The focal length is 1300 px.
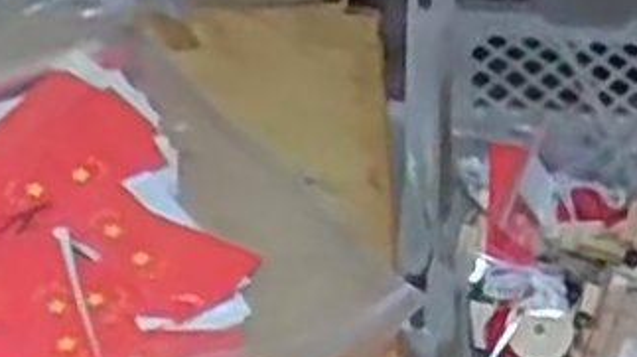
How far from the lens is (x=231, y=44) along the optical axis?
2.046ft

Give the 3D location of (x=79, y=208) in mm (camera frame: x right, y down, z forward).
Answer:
(-95, 12, 520)

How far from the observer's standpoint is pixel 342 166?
54.7 cm

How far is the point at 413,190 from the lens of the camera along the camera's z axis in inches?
21.68

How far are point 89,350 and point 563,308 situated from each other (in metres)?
0.296

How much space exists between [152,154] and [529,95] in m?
0.293

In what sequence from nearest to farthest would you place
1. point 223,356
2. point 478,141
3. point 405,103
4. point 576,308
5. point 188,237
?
point 223,356
point 188,237
point 405,103
point 576,308
point 478,141

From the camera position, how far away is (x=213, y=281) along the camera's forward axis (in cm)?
49.5

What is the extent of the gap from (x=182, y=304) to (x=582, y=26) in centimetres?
39.0

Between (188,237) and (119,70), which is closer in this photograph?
(188,237)

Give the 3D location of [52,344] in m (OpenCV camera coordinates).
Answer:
(-0.095, 0.059, 0.467)

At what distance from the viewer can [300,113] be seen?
0.580m

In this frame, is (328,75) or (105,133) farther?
(328,75)

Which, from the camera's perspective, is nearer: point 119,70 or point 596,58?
point 119,70

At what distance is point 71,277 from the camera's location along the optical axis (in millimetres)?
493

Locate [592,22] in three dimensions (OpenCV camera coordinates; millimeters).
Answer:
(165, -94, 782)

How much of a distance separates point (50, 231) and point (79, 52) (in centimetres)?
10.5

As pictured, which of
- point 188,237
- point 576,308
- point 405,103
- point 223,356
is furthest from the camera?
point 576,308

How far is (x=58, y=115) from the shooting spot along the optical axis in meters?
0.555

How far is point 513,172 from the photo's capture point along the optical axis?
707mm

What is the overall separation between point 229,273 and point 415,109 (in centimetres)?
12.4

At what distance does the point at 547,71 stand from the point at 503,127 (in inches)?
1.86

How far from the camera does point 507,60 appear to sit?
777mm
